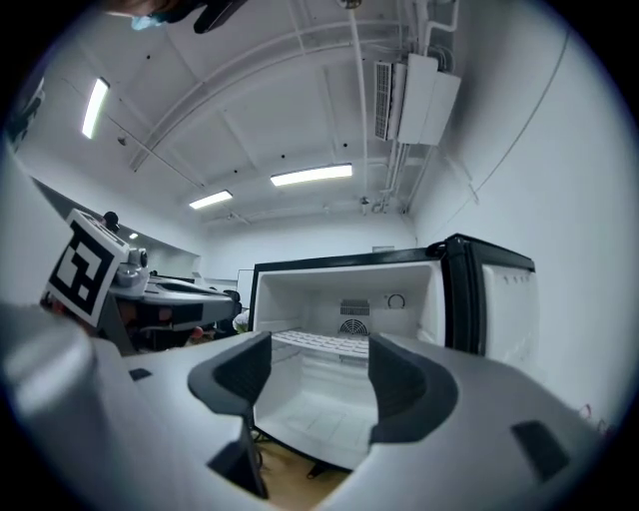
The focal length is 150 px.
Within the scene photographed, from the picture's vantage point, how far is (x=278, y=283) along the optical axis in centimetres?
39.2

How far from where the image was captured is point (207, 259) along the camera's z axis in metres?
3.937

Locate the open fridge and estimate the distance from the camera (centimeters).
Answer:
(343, 262), 26.7 centimeters

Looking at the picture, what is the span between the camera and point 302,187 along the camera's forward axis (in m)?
2.884

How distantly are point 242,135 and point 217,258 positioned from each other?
3.304 meters

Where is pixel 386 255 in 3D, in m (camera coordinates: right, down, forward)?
(0.110, -0.003, 0.237)

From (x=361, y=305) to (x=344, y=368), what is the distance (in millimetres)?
205

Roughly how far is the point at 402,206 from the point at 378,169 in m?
1.141

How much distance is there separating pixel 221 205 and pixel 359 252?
3.581 m

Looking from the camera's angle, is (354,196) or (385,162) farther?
(354,196)

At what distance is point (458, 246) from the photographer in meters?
0.152

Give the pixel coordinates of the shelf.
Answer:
(314,343)

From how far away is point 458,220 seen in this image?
4.651ft

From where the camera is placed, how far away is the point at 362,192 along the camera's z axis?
283.9cm

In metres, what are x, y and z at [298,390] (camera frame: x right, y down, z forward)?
(-0.073, 0.438, 0.396)

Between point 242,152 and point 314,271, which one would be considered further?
point 242,152

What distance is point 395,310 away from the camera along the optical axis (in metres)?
0.377

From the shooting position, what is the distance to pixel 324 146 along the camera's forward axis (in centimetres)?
210.5

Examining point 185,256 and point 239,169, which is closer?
point 239,169
